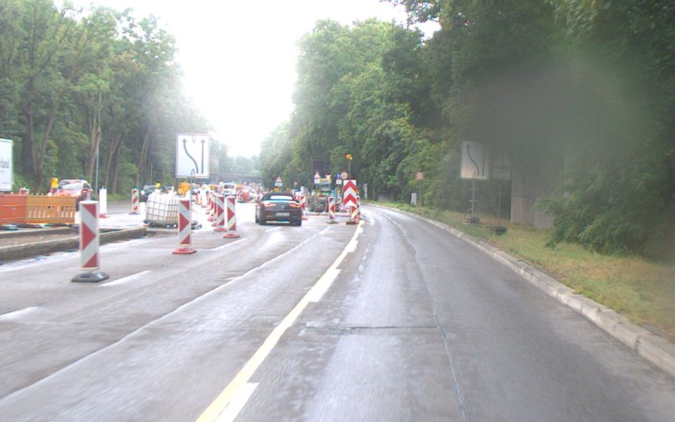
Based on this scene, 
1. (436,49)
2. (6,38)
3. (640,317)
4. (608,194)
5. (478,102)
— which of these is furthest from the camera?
(6,38)

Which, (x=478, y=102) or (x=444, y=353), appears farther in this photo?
(x=478, y=102)

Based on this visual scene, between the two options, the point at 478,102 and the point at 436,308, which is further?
the point at 478,102

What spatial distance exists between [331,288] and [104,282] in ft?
12.2

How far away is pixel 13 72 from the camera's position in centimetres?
7209

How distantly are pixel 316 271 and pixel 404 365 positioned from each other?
1047 cm

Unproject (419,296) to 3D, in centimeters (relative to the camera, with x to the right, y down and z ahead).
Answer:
(119, 118, 1498)

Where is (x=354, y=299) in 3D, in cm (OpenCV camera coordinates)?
(24, 120, 1475)

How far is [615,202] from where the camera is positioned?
24.0 meters

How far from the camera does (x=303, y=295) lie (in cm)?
1502

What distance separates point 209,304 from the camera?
542 inches

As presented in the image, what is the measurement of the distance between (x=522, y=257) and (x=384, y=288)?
5.92 meters

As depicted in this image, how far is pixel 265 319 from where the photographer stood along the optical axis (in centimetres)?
1239

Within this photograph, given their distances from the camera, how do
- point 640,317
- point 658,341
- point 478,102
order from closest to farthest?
point 658,341 < point 640,317 < point 478,102

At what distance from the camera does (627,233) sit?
75.0ft

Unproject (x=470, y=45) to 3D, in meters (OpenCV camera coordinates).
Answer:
(6.60, -7.87, 51.20)

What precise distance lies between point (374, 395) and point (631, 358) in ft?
9.28

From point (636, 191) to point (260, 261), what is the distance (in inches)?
333

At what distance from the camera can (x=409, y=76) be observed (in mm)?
67418

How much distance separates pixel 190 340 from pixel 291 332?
1.05 meters

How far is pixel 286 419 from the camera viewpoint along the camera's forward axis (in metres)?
7.05

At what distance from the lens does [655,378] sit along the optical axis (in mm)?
8421
